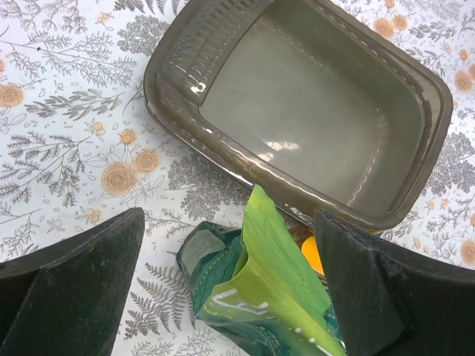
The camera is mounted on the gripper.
Moving straight along its axis, the tool tip reaches the level of the grey-brown litter box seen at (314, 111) after 280mm.
The horizontal offset in the image from the tool tip to the green bag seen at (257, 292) is 17mm to the right.
The TCP must translate sideways to align with the grey-brown litter box, by 124mm to the right.
